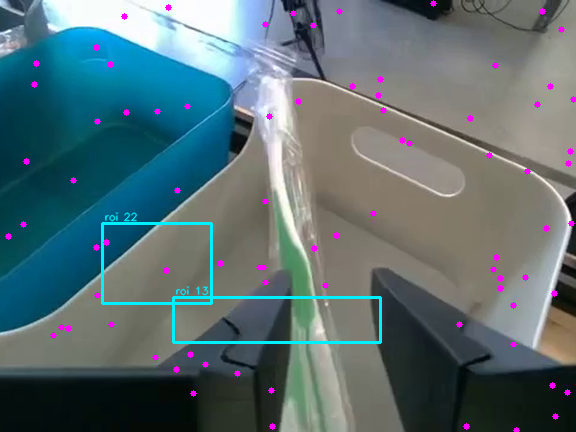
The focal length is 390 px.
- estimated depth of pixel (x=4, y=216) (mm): 228
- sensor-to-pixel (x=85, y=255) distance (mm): 153
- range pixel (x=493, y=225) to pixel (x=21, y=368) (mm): 188
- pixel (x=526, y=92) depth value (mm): 1949
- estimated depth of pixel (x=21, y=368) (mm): 130
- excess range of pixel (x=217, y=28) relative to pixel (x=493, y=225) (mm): 1906
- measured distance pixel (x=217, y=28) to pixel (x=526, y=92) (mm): 1651
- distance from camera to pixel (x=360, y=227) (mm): 226
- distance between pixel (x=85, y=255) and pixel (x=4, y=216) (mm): 115
